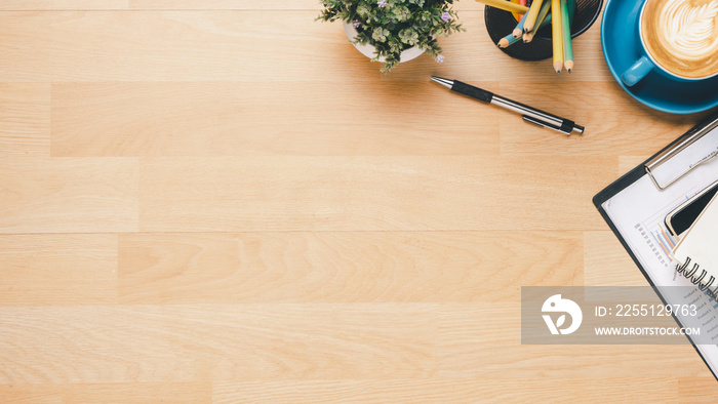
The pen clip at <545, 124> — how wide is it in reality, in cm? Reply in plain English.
The pen clip at <545, 124> has a width of 0.4 cm.
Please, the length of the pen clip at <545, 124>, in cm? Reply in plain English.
At its longest, the pen clip at <545, 124> measures roughly 4.6 cm.
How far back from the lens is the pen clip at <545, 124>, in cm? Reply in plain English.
The depth at the pen clip at <545, 124> is 58.7 cm.
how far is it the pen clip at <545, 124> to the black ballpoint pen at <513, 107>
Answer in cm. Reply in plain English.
From the pen clip at <545, 124> to the black ballpoint pen at <513, 107> it is 3.3 cm.
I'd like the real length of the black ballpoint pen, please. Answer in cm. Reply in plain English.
End to end, the black ballpoint pen spans about 14.2 cm.
